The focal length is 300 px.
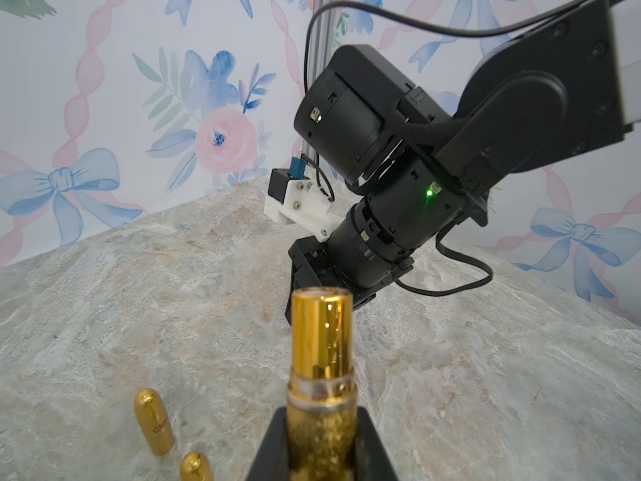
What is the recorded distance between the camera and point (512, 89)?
0.473 feet

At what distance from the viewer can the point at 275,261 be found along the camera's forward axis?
454 mm

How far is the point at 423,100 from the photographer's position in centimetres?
19.1

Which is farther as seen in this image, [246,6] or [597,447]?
[246,6]

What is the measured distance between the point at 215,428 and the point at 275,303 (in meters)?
0.151

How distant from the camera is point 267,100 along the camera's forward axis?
62.0 centimetres

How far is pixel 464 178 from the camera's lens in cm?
17.4

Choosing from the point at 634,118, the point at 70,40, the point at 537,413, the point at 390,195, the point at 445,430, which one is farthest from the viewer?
the point at 70,40

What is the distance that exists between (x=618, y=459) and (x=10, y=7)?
756 millimetres

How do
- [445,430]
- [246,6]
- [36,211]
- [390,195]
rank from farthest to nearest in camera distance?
1. [246,6]
2. [36,211]
3. [445,430]
4. [390,195]

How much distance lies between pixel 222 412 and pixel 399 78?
298 millimetres

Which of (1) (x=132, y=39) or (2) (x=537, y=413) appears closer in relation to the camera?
(2) (x=537, y=413)

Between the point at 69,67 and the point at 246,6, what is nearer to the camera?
the point at 69,67

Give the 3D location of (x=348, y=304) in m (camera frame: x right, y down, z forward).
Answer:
(0.006, 0.014, 0.070)

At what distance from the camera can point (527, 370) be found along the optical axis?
35.8cm

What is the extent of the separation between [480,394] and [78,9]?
24.46 inches

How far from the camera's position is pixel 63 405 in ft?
0.884

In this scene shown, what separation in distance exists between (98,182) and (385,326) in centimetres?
45.7

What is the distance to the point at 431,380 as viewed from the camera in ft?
1.088

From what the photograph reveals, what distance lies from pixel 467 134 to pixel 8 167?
50.5 cm

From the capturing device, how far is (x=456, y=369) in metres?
0.346

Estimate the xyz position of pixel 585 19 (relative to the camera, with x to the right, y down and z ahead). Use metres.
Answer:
(0.114, -0.088, 0.130)

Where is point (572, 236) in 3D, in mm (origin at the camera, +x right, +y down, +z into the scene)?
(416, -6, 493)
